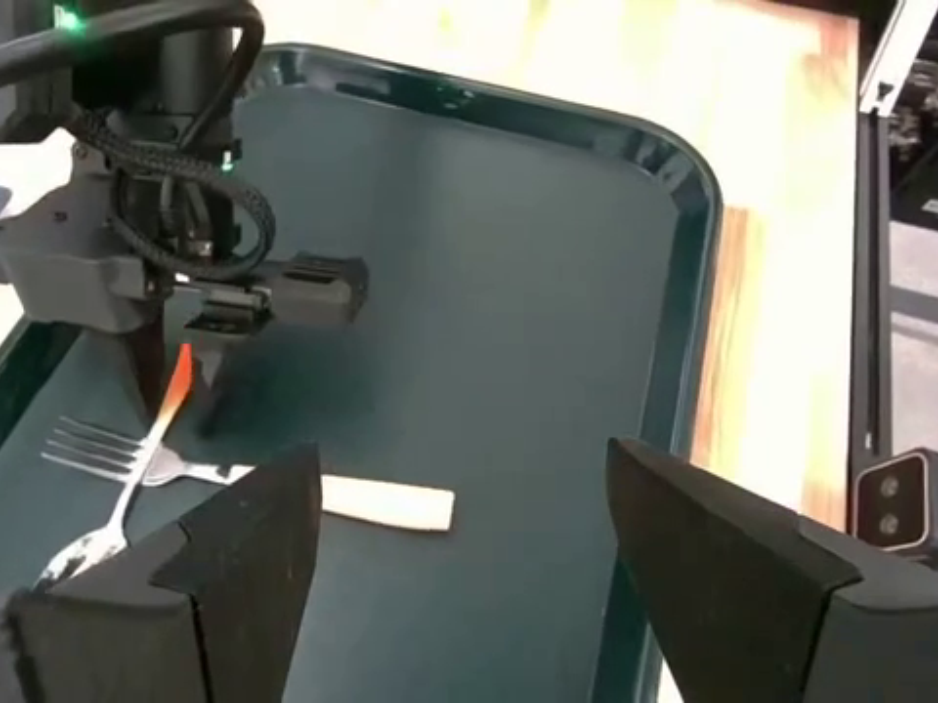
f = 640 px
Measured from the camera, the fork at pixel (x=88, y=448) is 330 millimeters away.
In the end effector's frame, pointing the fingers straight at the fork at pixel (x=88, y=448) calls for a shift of 176 millimeters to the left and 102 millimeters down.
